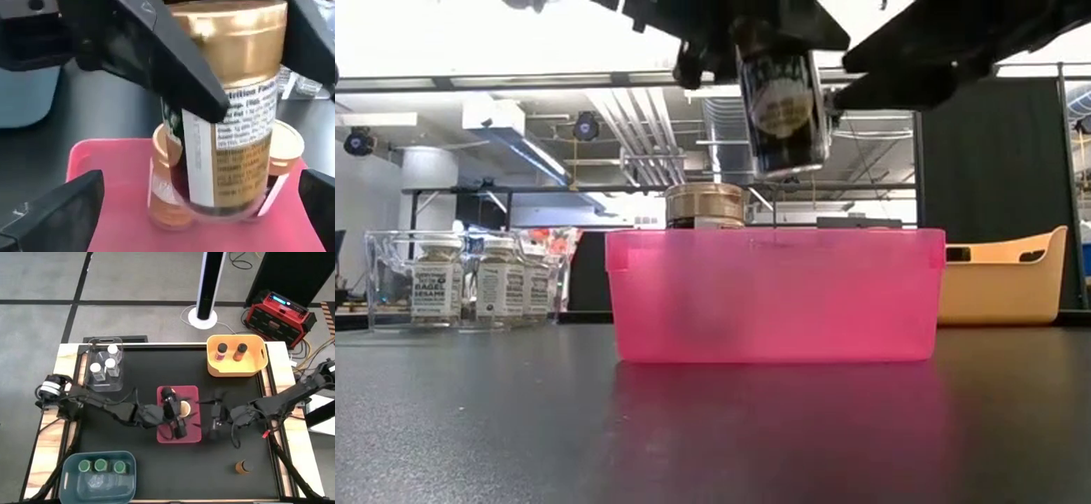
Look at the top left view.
> Determine the left-right offset of the spice jar at (238,98) from the fingertips. [cm]
right 1.0 cm
> The lid at (243,42) is the target. How far do I shift sideways and vertically to align?
(A) right 1.0 cm, then up 5.4 cm
(B) right 1.0 cm, then down 5.4 cm
A
> vertical distance from gripper axis to the spice jar at (238,98) (end-effector frame)?
(A) down 3.4 cm
(B) up 3.4 cm
B
